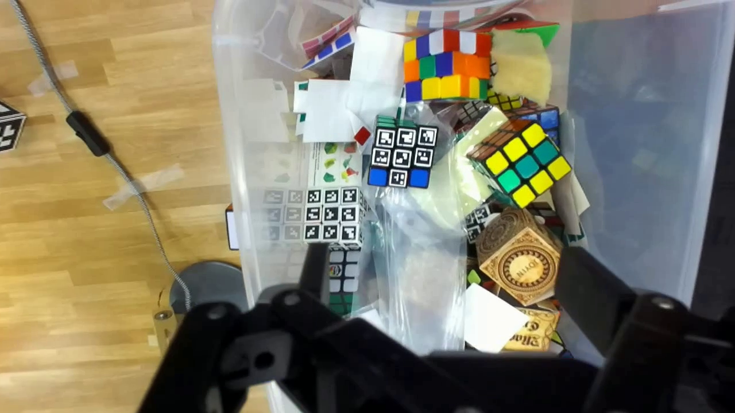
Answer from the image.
### If I'm looking through this camera, how far away is the surface at x=233, y=267?
A. 24.0 inches
B. 13.9 inches
A.

### If I'm looking through this camera, how far away is the surface at x=670, y=69?
A. 11.2 inches
B. 24.4 inches
A.

### If I'm looking through this camera, how far away is the surface at x=562, y=20?
A. 29.4 inches
B. 17.0 inches
C. 5.7 inches
D. 9.8 inches
B.

### If I'm looking through this camera, how far away is the surface at x=683, y=154?
A. 7.1 inches
B. 10.7 inches
B.

### If I'm looking through this camera, how far away is the surface at x=420, y=349?
A. 15.0 inches
B. 30.7 inches
C. 7.3 inches
A.

### If I'm looking through this camera, how far away is the surface at x=99, y=230?
A. 23.5 inches
B. 7.3 inches
C. 13.1 inches
A.

### Need depth of the surface at x=598, y=213 from the camera.
A. 7.4 inches
B. 14.9 inches
B.

